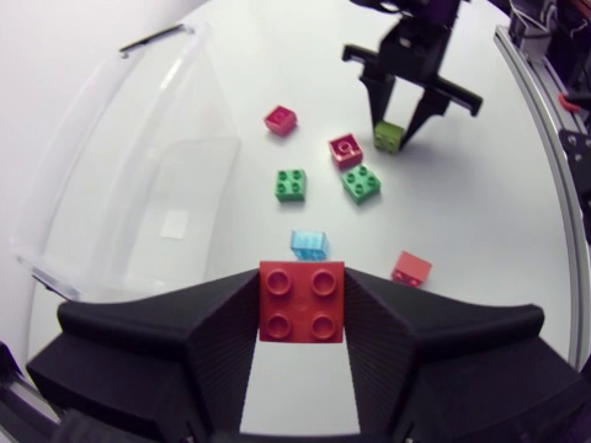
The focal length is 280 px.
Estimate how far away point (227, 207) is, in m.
0.336
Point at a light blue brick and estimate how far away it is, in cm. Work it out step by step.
Position in the image: (307, 241)
Endpoints: (291, 245), (328, 245)
Span in the image = 328 − 291 = 37 px
Physical span ≈ 3.5 cm
Distance from the camera = focal length × physical span / span in the image = 280 × 3.5 / 37 = 26.5 cm
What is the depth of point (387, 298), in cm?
6.3
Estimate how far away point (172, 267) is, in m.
0.242
